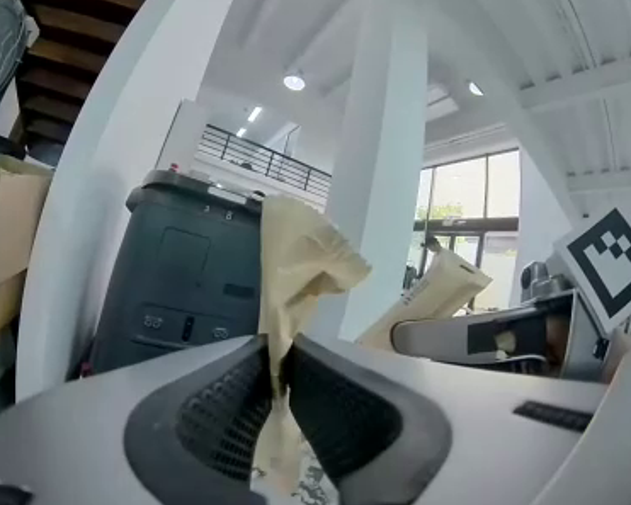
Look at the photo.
> What is the depth value of point (165, 153) (meters)? Just the number.
1.67
> Answer this for the image: point (227, 315) closer to the camera than point (135, 283)? True or false?
False
> Give the 3D distance separating point (165, 153) and point (303, 155). Measure in meters. Just the number.
5.04
> What's the length of the vector from point (135, 283) to point (454, 24) (meters)? Just the number.
2.09
> Estimate the camera's range to point (244, 85). Measure in meters. Just the number.
4.89
> how far away is point (454, 24) from the camera in this shot
Measure in meters. Just the number.
1.12
